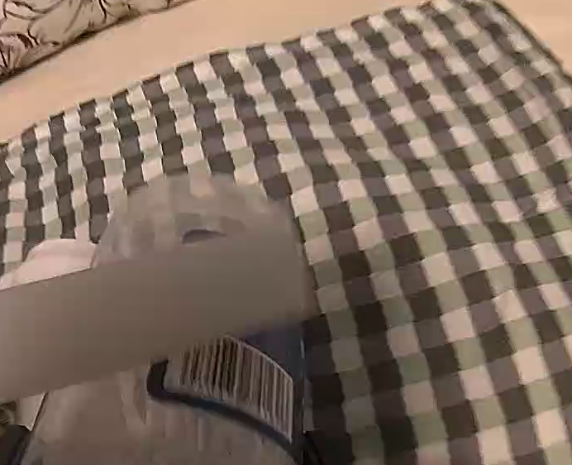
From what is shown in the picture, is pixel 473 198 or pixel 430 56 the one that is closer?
pixel 473 198

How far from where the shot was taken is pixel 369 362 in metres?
0.156

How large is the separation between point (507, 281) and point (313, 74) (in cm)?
13.3

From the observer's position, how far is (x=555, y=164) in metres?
0.187

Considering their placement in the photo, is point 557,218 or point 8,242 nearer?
point 557,218

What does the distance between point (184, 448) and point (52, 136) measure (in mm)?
204

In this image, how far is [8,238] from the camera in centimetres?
21.3

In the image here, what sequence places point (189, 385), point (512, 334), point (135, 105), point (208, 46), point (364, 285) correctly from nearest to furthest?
1. point (189, 385)
2. point (512, 334)
3. point (364, 285)
4. point (135, 105)
5. point (208, 46)

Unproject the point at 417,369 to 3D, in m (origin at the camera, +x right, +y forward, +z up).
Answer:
(0.042, 0.151, -0.040)

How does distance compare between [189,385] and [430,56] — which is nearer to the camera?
[189,385]

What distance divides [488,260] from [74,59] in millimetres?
293

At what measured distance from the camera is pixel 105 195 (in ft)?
0.699

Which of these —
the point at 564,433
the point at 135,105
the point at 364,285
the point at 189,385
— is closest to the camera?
the point at 189,385

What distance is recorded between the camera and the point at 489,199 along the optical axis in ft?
0.610

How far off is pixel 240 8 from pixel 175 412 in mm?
289

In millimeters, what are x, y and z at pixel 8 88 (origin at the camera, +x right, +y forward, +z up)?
(-190, 317, 110)

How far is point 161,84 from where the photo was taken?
0.249 meters

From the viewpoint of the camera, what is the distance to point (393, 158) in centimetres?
20.4

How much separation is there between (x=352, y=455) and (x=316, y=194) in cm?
9.6

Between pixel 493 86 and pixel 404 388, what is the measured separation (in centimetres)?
14.3

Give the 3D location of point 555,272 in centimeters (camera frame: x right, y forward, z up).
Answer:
(9.5, 16.1, -1.0)

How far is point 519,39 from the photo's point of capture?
21.9 cm

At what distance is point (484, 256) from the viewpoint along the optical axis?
0.168 meters
